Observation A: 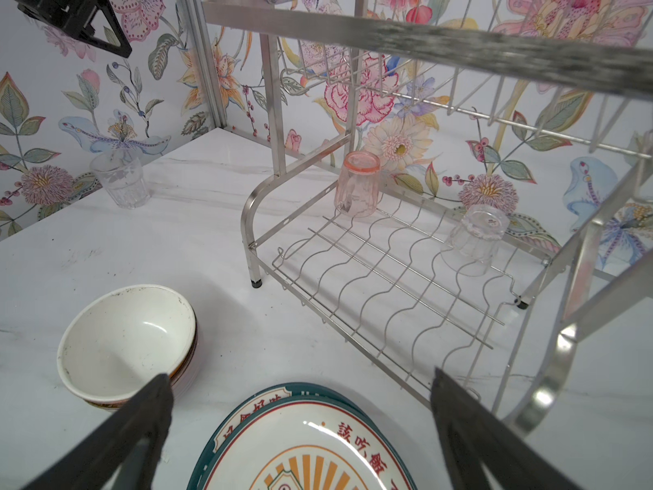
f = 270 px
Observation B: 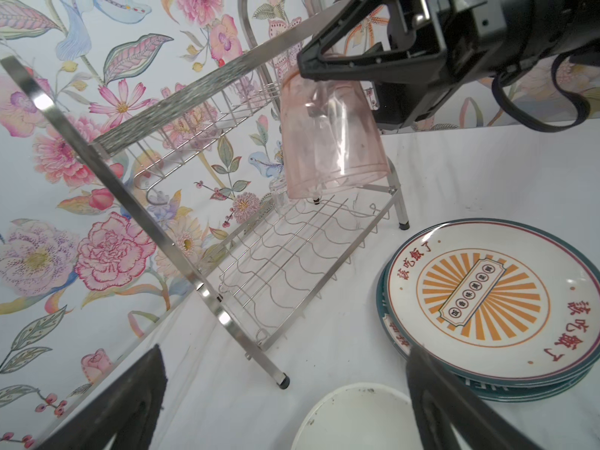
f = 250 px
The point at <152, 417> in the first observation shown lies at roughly 79 mm from the camera.
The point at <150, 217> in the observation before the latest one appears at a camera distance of 511 mm.
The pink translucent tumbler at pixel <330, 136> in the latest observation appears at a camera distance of 164 mm.
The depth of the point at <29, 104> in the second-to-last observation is 453 mm.
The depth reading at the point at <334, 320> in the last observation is 384 mm.
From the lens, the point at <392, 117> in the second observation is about 213 mm away.
